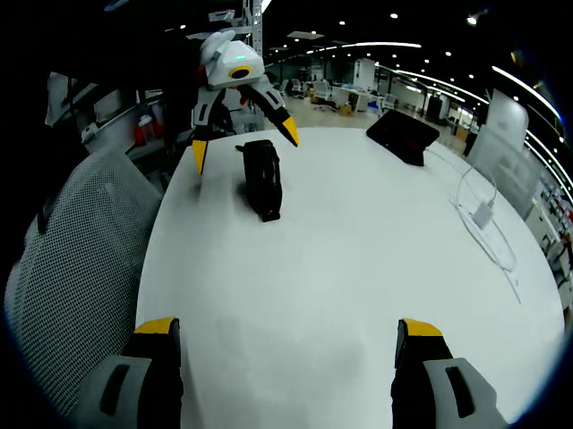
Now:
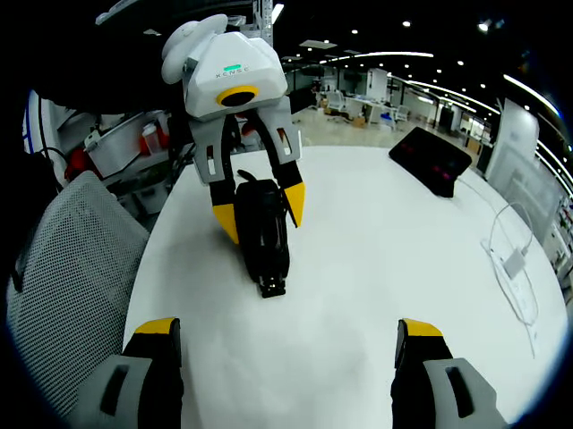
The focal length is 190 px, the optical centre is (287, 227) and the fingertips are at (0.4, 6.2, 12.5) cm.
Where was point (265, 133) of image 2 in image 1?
[257, 96]
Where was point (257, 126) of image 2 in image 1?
[250, 95]
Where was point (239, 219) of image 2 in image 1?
[247, 163]
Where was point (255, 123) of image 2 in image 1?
[249, 93]
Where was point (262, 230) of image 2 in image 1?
[264, 167]
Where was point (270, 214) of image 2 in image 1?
[269, 159]
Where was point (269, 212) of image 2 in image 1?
[268, 157]
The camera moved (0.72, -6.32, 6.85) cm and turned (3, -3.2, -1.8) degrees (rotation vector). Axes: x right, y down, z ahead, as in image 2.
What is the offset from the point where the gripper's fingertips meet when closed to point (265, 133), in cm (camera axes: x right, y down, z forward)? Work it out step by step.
Same point in image 1: (257, 96)
Lens distortion: too large to triangulate
Estimated depth ≈ 15.8 cm
Right of the camera ≈ -2.0 cm
Down from the camera ≈ -8.6 cm
Offset = (right, down, depth) − fingertips = (-2.0, -8.6, 15.8) − (0.4, 6.2, 12.5) = (-2.4, -14.8, 3.3) cm
Would the fingertips close on that exact spot? no
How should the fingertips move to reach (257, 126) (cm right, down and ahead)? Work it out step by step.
Same point in image 1: (250, 95)
Lens distortion: too large to triangulate
Estimated depth ≈ 15.8 cm
Right of the camera ≈ -2.8 cm
Down from the camera ≈ -9.5 cm
Offset = (right, down, depth) − fingertips = (-2.8, -9.5, 15.8) − (0.4, 6.2, 12.5) = (-3.2, -15.7, 3.3) cm
Would the fingertips close on that exact spot? no
